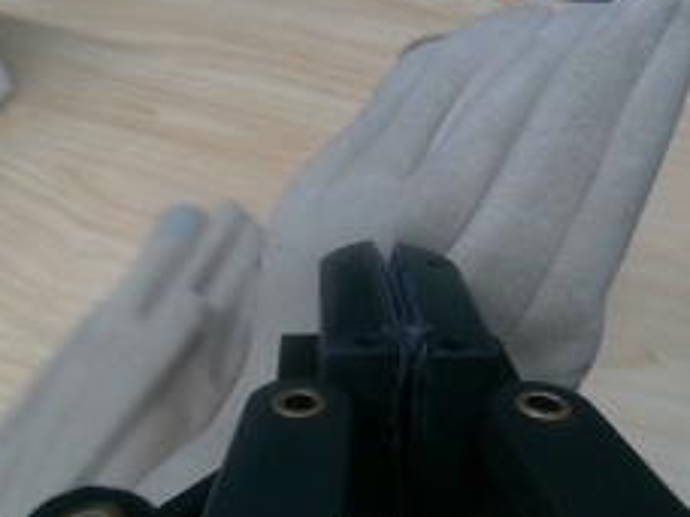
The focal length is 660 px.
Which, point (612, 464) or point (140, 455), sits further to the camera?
point (140, 455)

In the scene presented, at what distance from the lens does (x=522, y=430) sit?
0.07 m

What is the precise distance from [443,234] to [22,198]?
11.26 inches

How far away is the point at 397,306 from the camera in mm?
90

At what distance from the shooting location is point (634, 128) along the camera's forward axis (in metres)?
0.13

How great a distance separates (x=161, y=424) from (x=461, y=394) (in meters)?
0.20

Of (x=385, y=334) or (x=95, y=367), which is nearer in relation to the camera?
(x=385, y=334)

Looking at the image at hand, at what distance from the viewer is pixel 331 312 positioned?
0.09 meters

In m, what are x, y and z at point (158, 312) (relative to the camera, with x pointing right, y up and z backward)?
(-0.081, -0.024, -0.281)

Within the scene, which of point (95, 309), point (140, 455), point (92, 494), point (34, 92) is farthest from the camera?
point (34, 92)

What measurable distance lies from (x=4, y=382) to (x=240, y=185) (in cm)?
14.5

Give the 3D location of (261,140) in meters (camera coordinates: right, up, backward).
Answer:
(-0.046, 0.065, -0.361)

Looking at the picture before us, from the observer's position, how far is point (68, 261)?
313 millimetres

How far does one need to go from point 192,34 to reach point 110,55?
0.06m

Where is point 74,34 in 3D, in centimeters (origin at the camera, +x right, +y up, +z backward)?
(-18.5, 15.3, -44.3)

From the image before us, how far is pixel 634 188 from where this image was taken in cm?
13.0

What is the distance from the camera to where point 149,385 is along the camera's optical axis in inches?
10.43

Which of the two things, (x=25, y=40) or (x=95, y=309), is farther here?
(x=25, y=40)

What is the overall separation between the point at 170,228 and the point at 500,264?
0.714 feet

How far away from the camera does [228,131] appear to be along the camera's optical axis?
0.37 m

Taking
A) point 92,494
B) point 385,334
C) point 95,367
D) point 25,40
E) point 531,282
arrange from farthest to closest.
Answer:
point 25,40 > point 95,367 > point 531,282 > point 385,334 > point 92,494

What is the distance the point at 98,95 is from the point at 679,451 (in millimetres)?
356

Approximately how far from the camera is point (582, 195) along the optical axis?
0.420ft
